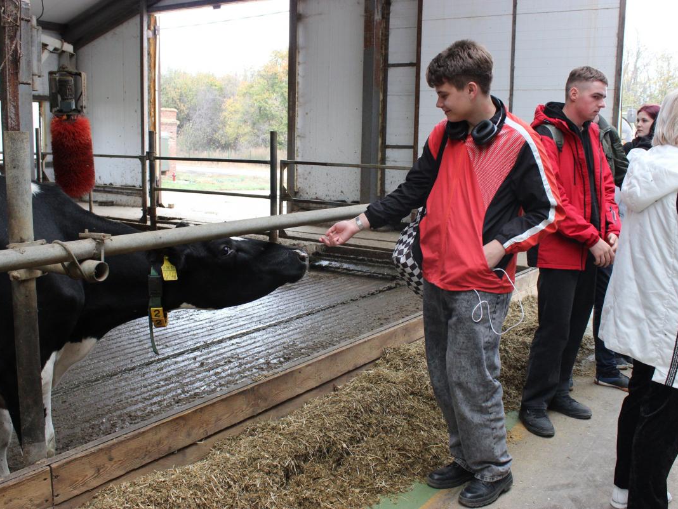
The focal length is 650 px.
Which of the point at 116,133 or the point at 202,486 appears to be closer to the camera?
the point at 202,486

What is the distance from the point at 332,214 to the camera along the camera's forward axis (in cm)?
277

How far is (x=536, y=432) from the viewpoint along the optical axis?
2888 millimetres

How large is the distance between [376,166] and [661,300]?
4.75 meters

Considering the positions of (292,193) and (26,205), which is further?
(292,193)

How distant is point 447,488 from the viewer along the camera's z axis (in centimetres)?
236

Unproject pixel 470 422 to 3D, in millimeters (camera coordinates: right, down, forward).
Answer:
(444, 565, 2187)

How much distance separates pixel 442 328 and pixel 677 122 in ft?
3.27

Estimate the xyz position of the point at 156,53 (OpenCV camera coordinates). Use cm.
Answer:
(-371, -407, 1311)

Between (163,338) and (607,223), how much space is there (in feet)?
8.99

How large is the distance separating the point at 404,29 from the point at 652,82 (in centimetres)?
1376

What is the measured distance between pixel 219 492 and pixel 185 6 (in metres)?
11.6

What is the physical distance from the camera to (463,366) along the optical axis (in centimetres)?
215

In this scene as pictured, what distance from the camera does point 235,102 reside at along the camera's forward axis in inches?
1275

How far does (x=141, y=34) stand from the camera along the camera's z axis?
1272cm

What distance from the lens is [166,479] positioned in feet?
6.59

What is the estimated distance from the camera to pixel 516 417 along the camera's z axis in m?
3.06

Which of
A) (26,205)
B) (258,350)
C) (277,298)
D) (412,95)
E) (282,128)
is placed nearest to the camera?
(26,205)

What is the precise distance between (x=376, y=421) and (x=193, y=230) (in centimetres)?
112

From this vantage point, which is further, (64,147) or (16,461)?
(64,147)

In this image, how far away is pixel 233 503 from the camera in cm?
201

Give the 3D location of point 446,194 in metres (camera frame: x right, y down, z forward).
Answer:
(0.36, -0.20, 2.15)

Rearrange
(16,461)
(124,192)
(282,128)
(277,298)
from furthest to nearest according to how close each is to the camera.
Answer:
1. (282,128)
2. (124,192)
3. (277,298)
4. (16,461)
